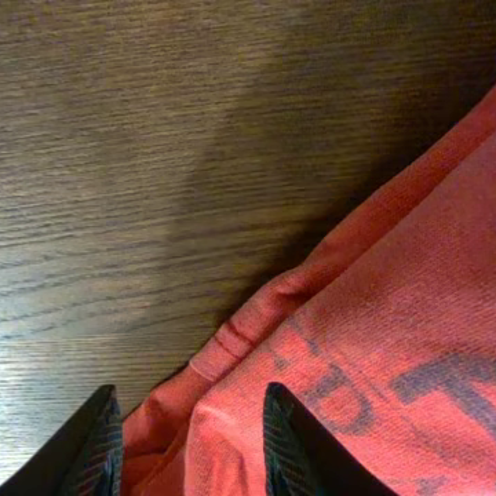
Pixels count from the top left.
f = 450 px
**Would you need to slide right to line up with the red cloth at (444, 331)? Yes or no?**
yes

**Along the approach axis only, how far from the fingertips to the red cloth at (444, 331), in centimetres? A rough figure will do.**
about 2 centimetres

